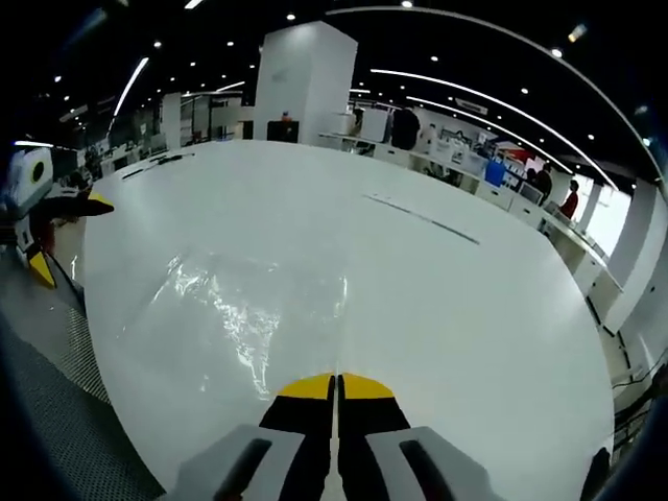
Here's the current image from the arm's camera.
distance camera to the surface at (268, 255): 27.3 centimetres
nearest to cam (the surface at (314, 175)|the surface at (407, 90)): the surface at (314, 175)
the surface at (479, 239) distance from lens: 43.1 centimetres
